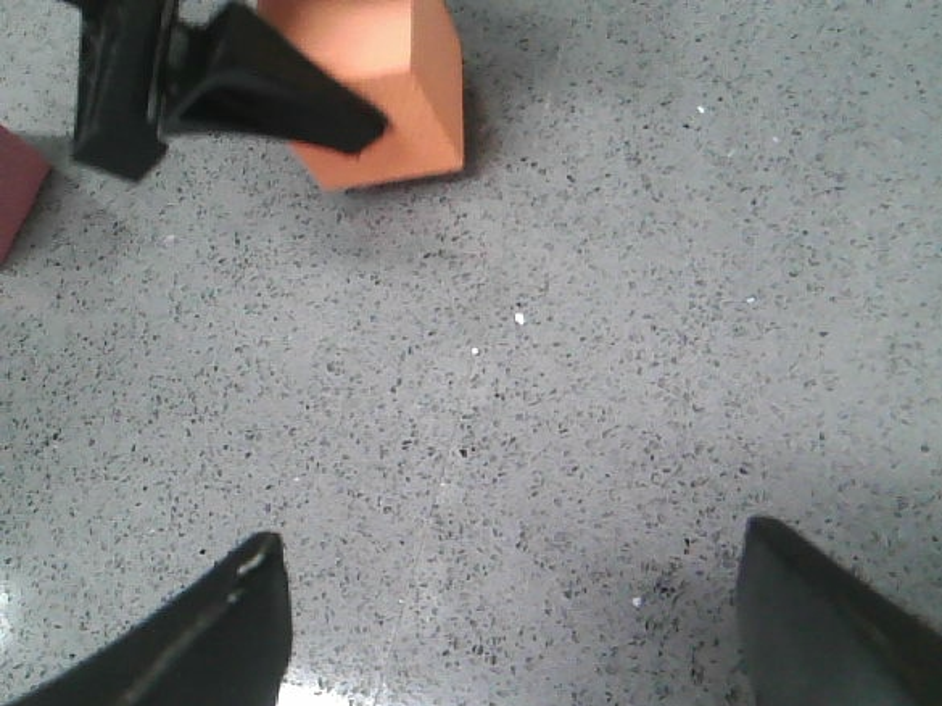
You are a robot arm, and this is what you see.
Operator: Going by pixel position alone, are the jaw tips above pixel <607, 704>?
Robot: yes
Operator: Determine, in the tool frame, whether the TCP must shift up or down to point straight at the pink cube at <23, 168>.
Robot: up
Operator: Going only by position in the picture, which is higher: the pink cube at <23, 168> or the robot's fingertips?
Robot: the pink cube at <23, 168>
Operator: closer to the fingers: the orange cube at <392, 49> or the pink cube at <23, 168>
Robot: orange cube
